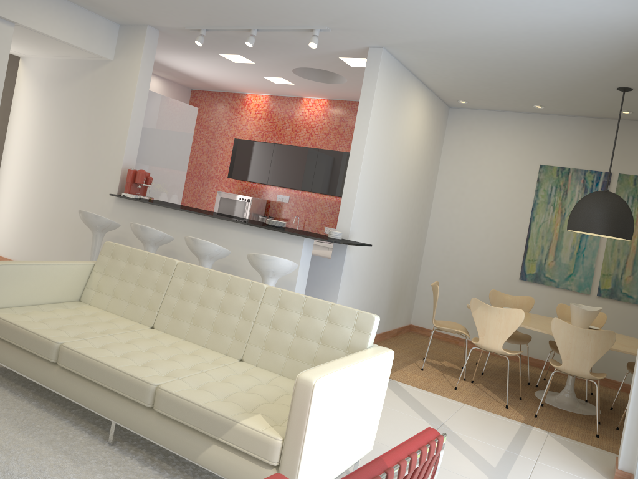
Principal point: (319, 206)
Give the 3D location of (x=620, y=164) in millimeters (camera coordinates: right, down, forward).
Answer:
(3645, -507, 6674)

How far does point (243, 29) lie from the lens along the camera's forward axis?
5845mm

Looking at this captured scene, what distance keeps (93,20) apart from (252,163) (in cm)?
332

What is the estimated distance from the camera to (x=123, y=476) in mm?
2709

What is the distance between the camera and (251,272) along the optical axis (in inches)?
211

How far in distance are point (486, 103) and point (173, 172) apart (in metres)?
4.20

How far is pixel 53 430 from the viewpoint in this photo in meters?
3.06

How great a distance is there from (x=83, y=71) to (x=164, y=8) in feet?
6.02

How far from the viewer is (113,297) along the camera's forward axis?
13.4 ft

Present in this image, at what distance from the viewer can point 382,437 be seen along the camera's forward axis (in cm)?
380

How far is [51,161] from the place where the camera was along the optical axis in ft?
22.9

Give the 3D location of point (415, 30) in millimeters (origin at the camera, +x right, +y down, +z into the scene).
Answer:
(862, -1581, 4940)

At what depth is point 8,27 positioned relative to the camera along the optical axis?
5545 mm

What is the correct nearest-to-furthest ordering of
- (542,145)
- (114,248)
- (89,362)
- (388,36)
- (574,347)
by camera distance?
(89,362) < (114,248) < (574,347) < (388,36) < (542,145)

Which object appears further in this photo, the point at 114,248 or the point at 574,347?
the point at 574,347

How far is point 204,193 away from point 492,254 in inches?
199

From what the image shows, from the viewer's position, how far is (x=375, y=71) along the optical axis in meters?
5.60

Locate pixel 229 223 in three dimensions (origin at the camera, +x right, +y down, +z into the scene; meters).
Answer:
(-0.90, 0.17, 5.53)

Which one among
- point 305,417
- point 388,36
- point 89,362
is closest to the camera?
point 305,417

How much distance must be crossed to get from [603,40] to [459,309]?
4088mm

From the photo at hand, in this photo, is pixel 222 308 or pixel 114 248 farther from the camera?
pixel 114 248

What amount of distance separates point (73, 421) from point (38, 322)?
70 centimetres

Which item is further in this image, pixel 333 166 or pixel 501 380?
pixel 333 166
